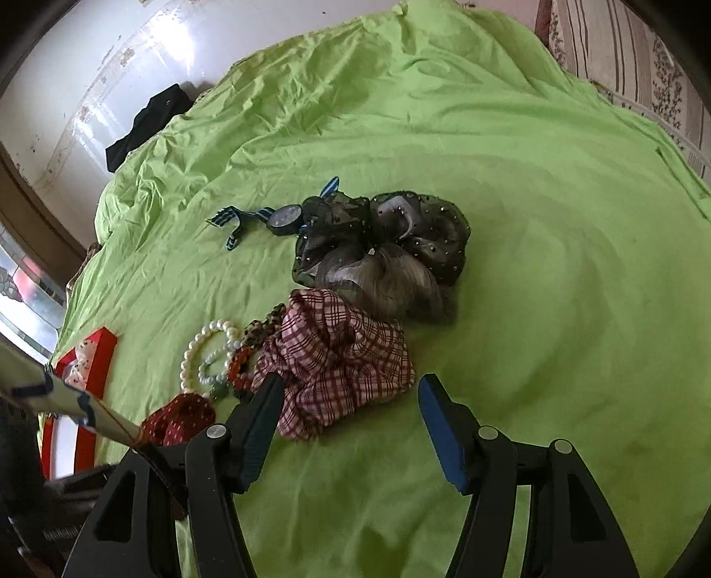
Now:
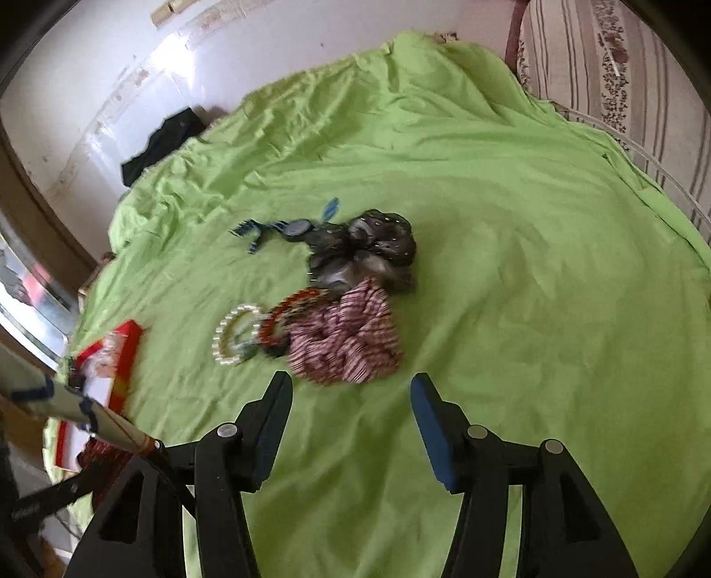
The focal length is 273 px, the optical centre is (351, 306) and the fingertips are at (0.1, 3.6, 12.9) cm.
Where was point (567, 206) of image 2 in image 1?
[632, 205]
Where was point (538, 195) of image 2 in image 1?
[596, 188]
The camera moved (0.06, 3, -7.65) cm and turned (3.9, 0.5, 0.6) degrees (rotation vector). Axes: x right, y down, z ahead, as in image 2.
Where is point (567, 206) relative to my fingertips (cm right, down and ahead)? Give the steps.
In image 1: (632, 205)
Lens distortion: too large to triangulate
Estimated depth ≈ 19.6 cm
Right of the camera ≈ 21.7 cm
Down from the camera ≈ -10.1 cm
Offset = (right, down, depth) - fingertips = (21.7, -10.1, 19.6) - (0.1, 3.6, 12.9) = (21.6, -13.7, 6.7) cm
Between the fingers? no
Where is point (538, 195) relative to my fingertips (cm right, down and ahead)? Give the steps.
In image 1: (596, 188)
Lens distortion: too large to triangulate
Estimated depth ≈ 22.0 cm
Right of the camera ≈ 19.8 cm
Down from the camera ≈ -11.7 cm
Offset = (right, down, depth) - fingertips = (19.8, -11.7, 22.0) - (0.1, 3.6, 12.9) = (19.7, -15.3, 9.1) cm
Between the fingers? no
